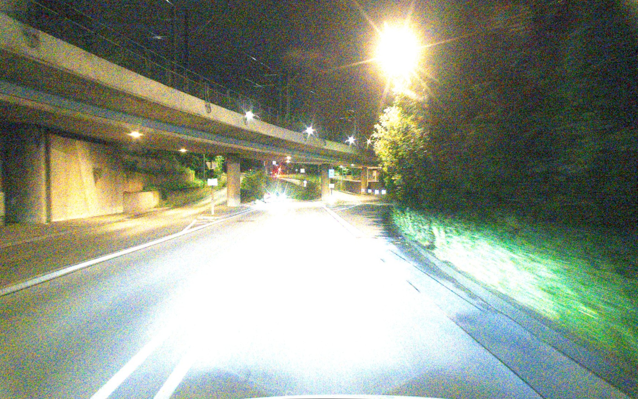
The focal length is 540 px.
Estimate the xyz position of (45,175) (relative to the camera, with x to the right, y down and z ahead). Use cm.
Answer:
(-1388, -98, 2668)

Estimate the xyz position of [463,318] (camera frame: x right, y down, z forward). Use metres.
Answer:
(1.81, 1.50, 6.97)

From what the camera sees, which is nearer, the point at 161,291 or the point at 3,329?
the point at 3,329

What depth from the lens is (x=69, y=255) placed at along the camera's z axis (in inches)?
546

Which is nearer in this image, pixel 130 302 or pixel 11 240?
pixel 130 302

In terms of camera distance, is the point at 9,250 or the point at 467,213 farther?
the point at 9,250

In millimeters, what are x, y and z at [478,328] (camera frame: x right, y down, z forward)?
(1846, 1502, 6417)

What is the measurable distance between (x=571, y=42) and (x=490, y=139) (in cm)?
380

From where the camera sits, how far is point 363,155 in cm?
7803

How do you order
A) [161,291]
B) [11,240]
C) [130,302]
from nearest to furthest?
1. [130,302]
2. [161,291]
3. [11,240]

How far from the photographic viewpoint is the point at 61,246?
16.4 metres

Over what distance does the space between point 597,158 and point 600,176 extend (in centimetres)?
25

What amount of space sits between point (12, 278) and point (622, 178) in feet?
32.8

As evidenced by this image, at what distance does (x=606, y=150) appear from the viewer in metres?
5.99

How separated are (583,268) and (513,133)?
9.49 ft

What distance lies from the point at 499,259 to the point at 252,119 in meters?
35.1

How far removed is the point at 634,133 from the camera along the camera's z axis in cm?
551

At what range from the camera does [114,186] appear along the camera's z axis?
1551 inches

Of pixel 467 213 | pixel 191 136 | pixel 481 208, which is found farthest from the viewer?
pixel 191 136

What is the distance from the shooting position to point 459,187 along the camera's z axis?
14.2 m

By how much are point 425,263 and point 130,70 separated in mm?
18089

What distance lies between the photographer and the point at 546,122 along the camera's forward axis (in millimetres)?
6692

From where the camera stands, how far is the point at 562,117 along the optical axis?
615cm
